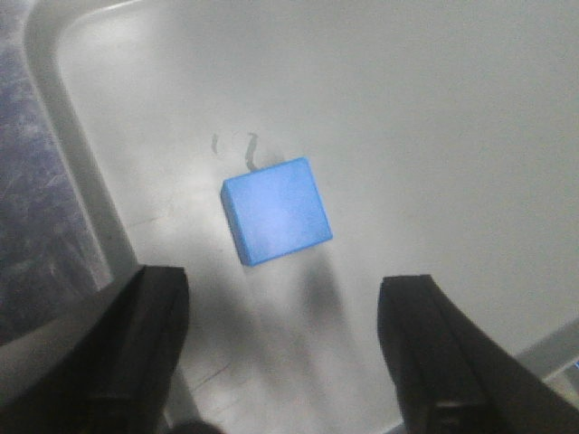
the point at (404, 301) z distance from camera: 10.2 centimeters
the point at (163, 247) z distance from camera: 20.4 centimeters
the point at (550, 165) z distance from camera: 25.3 centimeters
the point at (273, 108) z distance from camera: 21.7 centimeters
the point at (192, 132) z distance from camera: 21.2 centimeters
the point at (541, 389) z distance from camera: 7.3 centimeters
